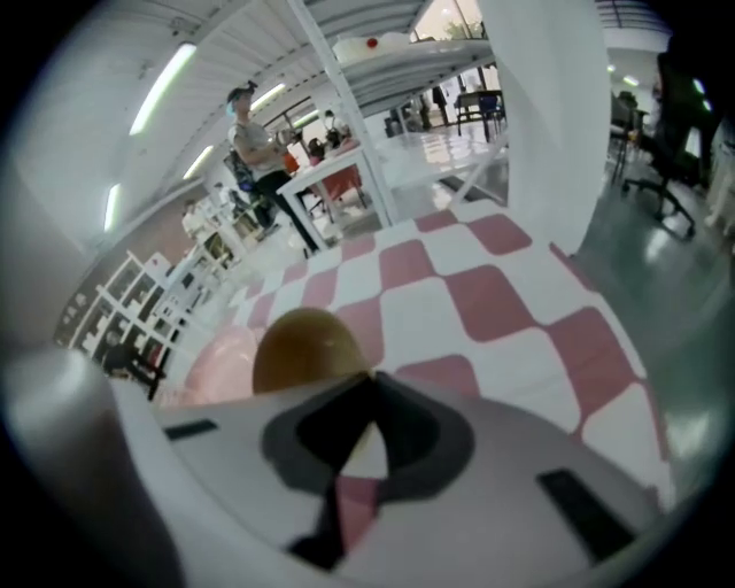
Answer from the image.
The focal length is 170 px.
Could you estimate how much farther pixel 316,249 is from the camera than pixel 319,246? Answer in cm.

39.0 cm

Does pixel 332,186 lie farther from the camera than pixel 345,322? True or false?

True

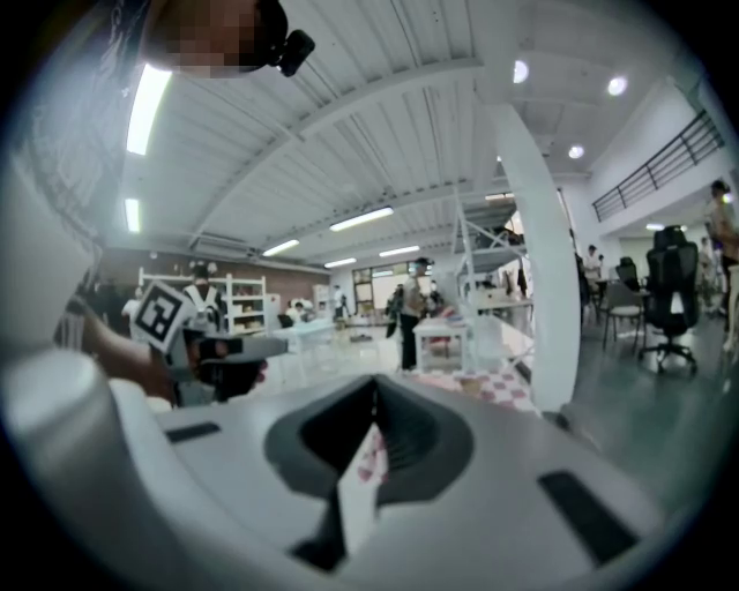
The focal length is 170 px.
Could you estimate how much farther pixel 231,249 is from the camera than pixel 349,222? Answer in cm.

64.8 cm

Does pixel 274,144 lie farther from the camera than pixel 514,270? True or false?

False

